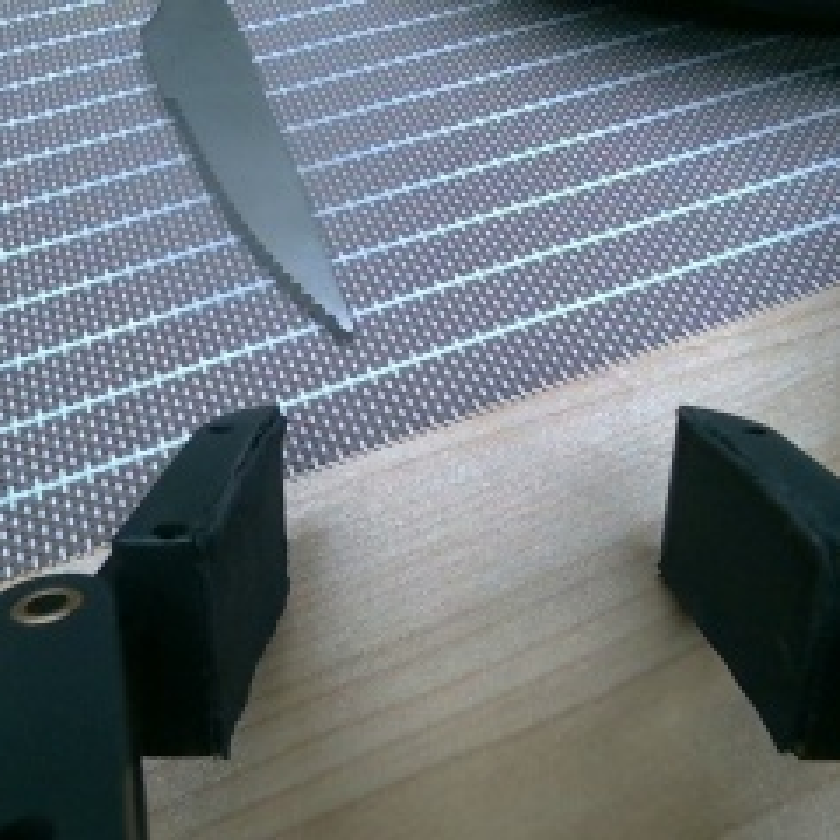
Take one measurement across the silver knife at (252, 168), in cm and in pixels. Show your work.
True size: about 1.6 cm
Opposite edges: (216, 187), (288, 151)
Apparent size = sqrt((288 - 216)^2 + (187 - 151)^2) = 80 px
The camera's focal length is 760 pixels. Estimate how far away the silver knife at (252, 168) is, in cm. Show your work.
Distance from the camera = focal length * true size / apparent size = 760 * 1.6 / 80 = 15.2 cm
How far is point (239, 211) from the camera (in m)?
0.142
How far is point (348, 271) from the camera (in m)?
0.135
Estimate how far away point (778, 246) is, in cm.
13.7
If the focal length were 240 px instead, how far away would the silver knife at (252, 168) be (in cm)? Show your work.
Distance from the camera = focal length * true size / apparent size = 240 * 1.6 / 80 = 4.8 cm
